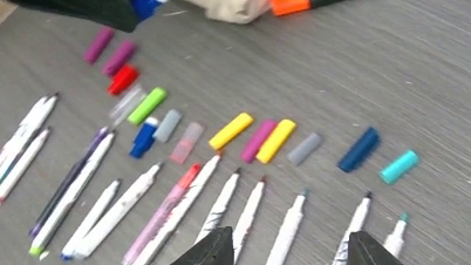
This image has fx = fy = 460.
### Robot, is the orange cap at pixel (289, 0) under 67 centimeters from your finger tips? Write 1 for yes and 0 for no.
1

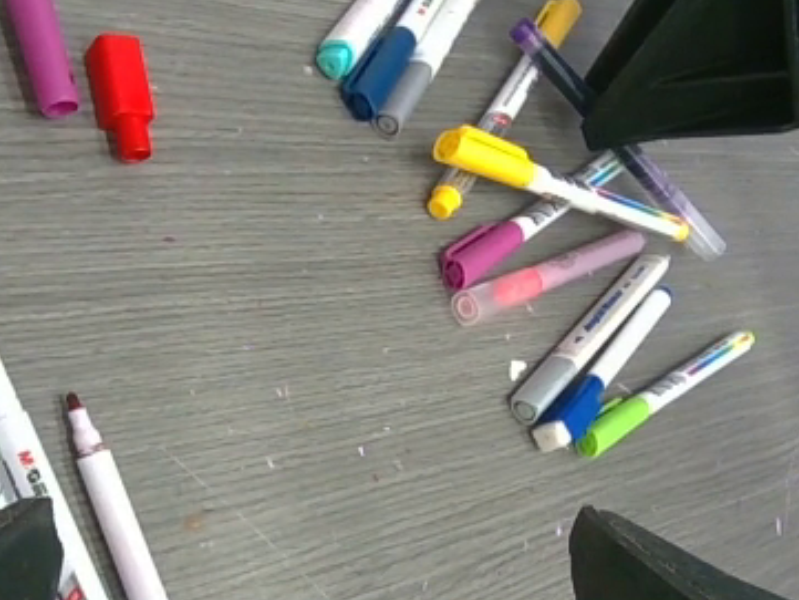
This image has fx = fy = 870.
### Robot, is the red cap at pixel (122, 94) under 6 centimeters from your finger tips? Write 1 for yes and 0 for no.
0

